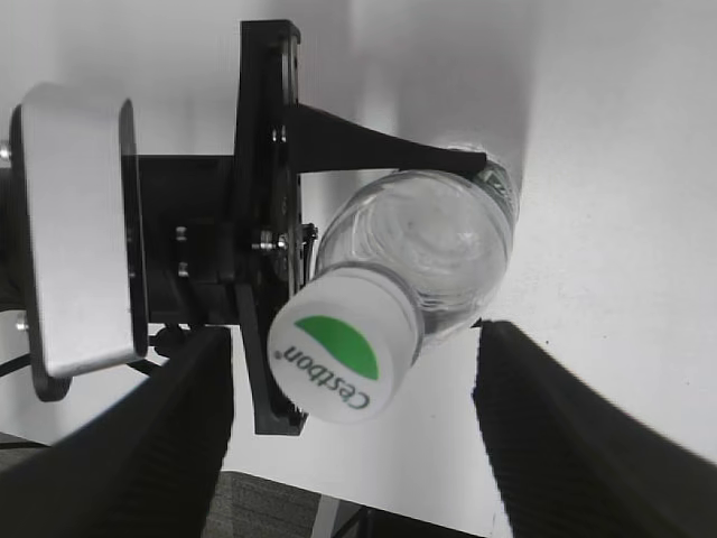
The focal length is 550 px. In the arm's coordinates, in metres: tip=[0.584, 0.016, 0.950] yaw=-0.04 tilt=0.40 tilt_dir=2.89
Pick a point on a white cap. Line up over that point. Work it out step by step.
White cap: pixel (344, 339)
Spot straight below the gripper: (355, 363)
Offset right in the picture ~ -0.002 m
Offset up in the picture ~ 0.008 m
Picture right, in the arm's axes = (cos(yaw), sin(yaw)) = (cos(-0.04), sin(-0.04)) = (0.999, -0.040)
Picture up, in the arm's axes = (-sin(yaw), cos(yaw)) = (0.040, 0.999)
Move = offset right * picture right + offset up * picture up = -0.002 * (0.999, -0.040) + 0.008 * (0.040, 0.999) = (-0.002, 0.008) m
Target = tip + move = (0.584, 0.016) + (-0.002, 0.008) = (0.582, 0.024) m
Distance to move = sqrt((-0.002)**2 + 0.008**2) = 0.008 m
Lined up already (within 0.02 m)? 0.008 < 0.02, so yes
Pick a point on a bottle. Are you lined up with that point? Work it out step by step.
Bottle: pixel (415, 252)
Spot straight below the gripper: (355, 363)
Offset right in the picture ~ -0.001 m
Offset up in the picture ~ 0.010 m
Picture right, in the arm's axes = (cos(yaw), sin(yaw)) = (cos(-0.04), sin(-0.04)) = (0.999, -0.040)
Picture up, in the arm's axes = (-sin(yaw), cos(yaw)) = (0.040, 0.999)
Move = offset right * picture right + offset up * picture up = -0.001 * (0.999, -0.040) + 0.010 * (0.040, 0.999) = (-0.001, 0.010) m
Target = tip + move = (0.584, 0.016) + (-0.001, 0.010) = (0.583, 0.026) m
Distance to move = sqrt((-0.001)**2 + 0.010**2) = 0.010 m
Lined up (within 0.02 m)? 0.010 < 0.02, so yes
